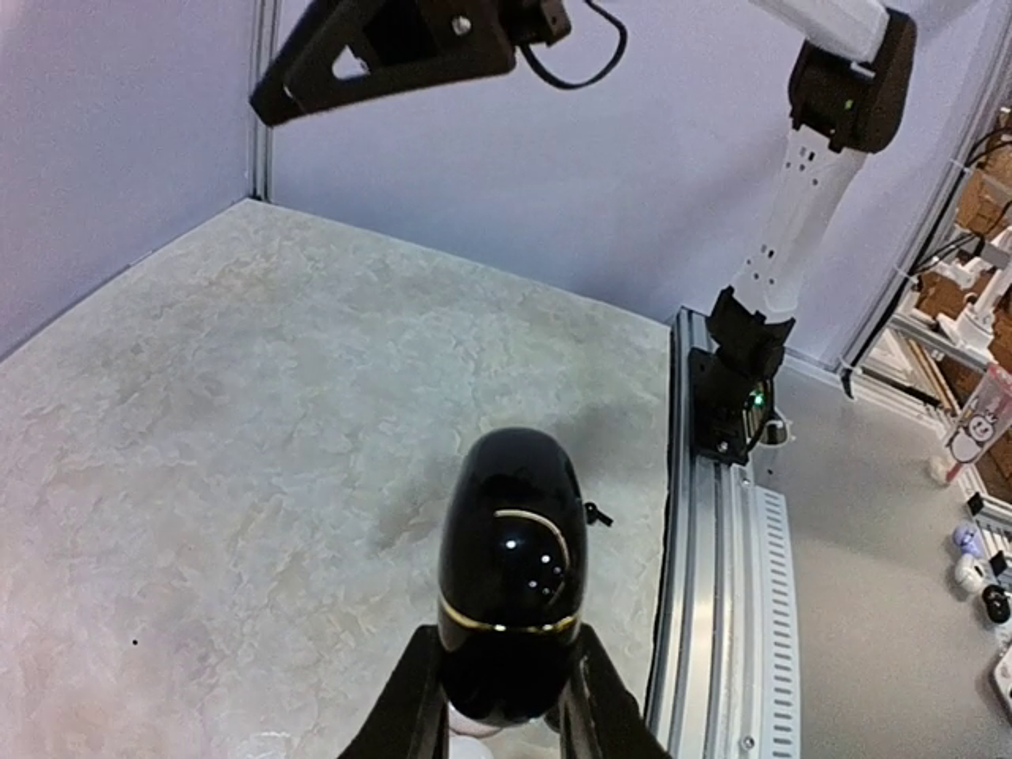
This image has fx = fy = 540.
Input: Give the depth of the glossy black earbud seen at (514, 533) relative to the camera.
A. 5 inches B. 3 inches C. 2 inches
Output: B.
